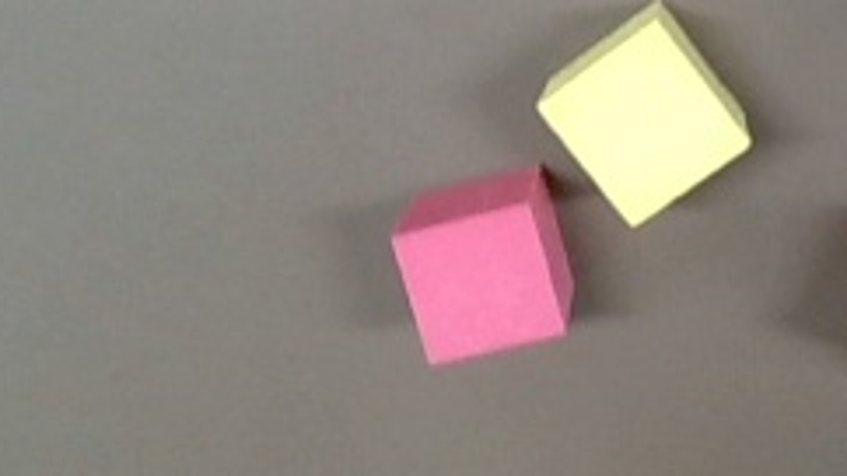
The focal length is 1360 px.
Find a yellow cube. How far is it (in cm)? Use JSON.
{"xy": [642, 110], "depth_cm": 54.2}
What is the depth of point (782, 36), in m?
0.594
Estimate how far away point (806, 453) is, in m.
0.638
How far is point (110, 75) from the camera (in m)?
0.608
